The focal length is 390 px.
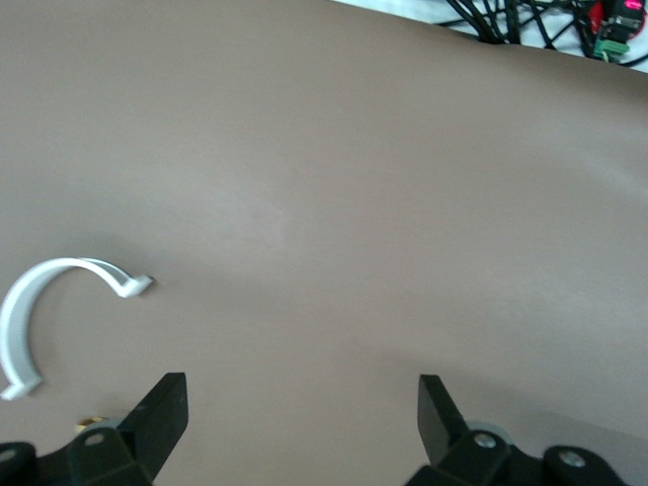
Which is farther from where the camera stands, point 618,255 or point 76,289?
point 76,289

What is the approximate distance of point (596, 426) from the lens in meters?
0.373

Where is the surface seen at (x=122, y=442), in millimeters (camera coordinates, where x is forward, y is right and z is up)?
(103, -55, -52)

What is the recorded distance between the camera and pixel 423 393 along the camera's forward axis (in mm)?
140

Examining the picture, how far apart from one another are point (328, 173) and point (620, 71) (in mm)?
303

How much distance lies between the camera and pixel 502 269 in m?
0.388

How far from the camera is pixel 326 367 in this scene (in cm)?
40.4

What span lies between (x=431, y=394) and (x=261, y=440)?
0.334 metres

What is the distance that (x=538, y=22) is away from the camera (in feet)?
1.302

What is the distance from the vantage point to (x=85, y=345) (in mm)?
436

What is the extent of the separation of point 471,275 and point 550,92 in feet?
0.656

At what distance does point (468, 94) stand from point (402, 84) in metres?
0.068

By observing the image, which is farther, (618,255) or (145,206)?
(145,206)

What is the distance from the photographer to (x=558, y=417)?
377mm

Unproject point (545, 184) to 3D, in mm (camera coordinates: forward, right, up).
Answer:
(386, 216, 62)

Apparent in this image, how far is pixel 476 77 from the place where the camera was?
39.8 centimetres

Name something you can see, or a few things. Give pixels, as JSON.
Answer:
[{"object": "white ring", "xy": [16, 321]}]
